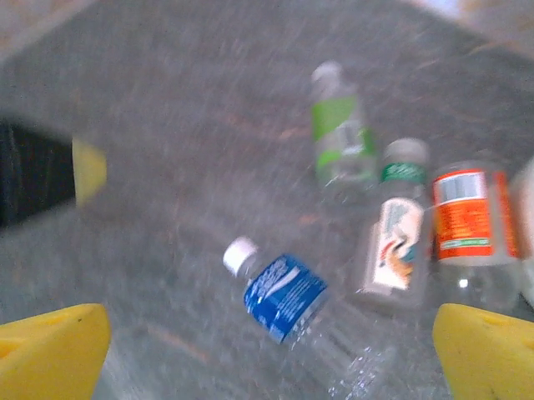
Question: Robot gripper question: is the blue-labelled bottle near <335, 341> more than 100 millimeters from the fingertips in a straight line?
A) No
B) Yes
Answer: B)

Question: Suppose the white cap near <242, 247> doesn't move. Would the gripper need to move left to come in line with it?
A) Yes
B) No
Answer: A)

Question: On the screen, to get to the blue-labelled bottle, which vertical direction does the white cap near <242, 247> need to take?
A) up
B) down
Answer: B)

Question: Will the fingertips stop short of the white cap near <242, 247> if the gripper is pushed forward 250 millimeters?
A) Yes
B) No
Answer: B)

